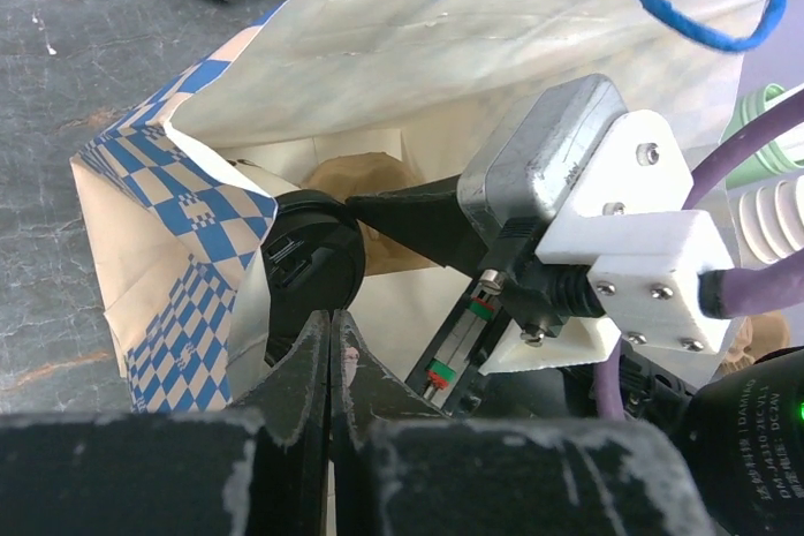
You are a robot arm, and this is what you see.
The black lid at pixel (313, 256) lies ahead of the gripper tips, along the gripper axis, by 3 inches.
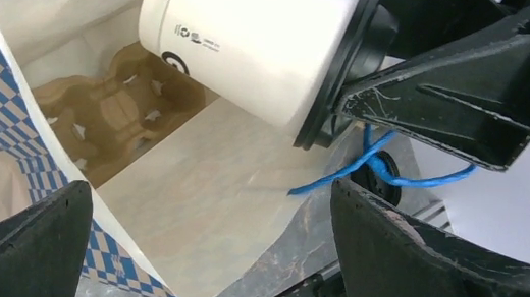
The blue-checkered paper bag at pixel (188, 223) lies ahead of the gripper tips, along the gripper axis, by 2 inches.
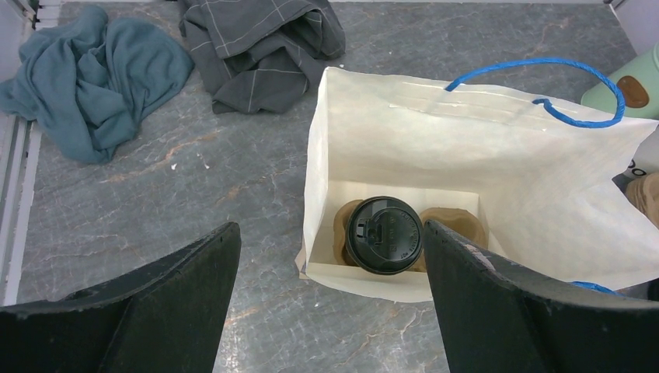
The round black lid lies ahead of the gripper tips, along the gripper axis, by 5 inches.
